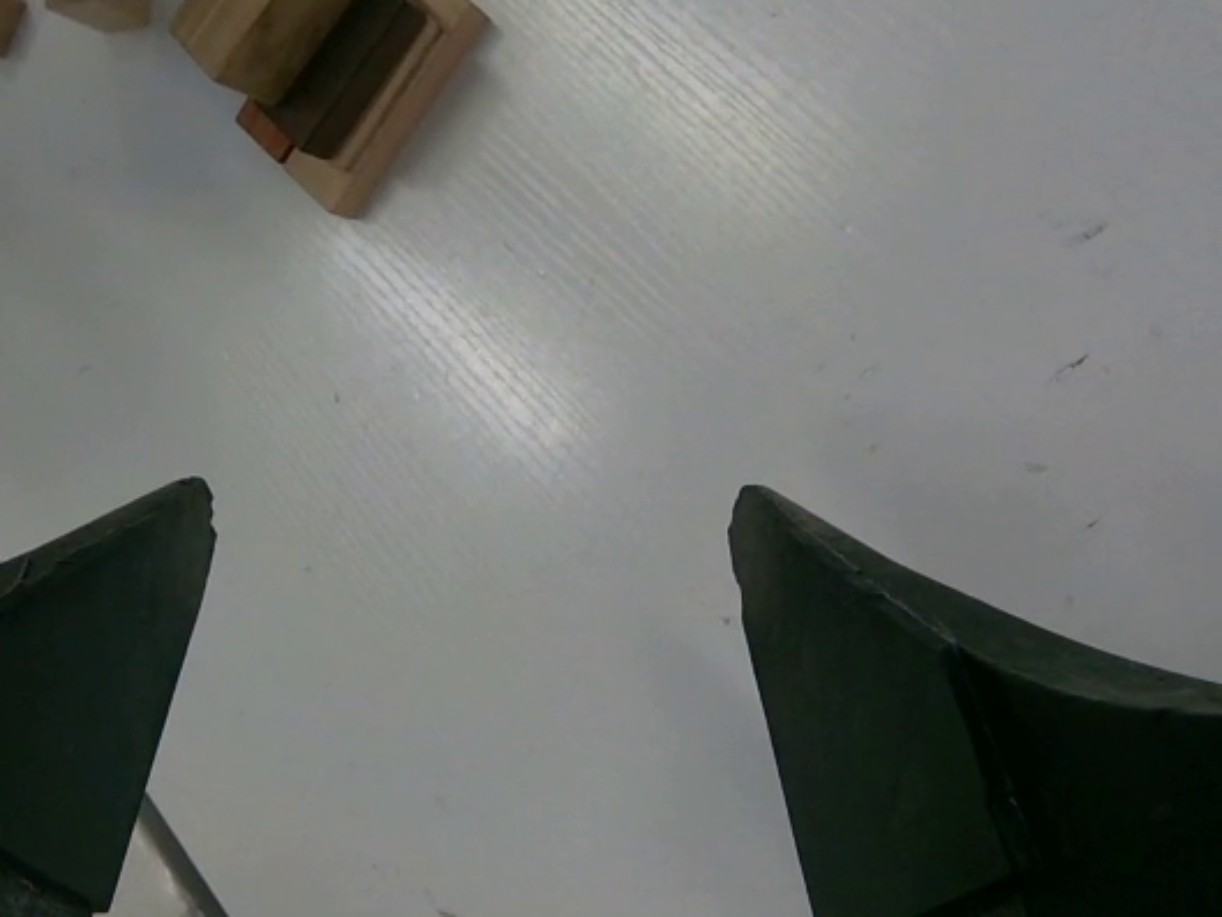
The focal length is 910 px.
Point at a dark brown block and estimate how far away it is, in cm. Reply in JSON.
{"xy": [356, 58], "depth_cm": 29.3}
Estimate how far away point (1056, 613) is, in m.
0.25
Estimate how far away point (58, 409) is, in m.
0.41
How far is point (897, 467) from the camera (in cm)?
26.5
